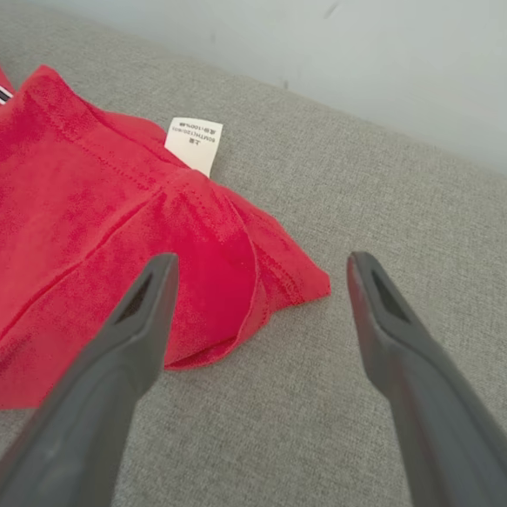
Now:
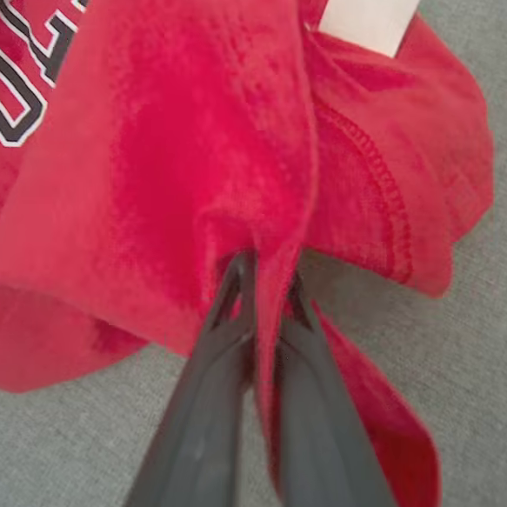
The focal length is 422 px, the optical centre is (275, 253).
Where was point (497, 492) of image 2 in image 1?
out of view
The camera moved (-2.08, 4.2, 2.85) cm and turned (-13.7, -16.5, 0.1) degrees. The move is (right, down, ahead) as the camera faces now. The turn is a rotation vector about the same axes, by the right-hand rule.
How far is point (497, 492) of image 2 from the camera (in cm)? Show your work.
Match in image 1: out of view, so can't triangulate
Depth by eye ≈ 11.4 cm
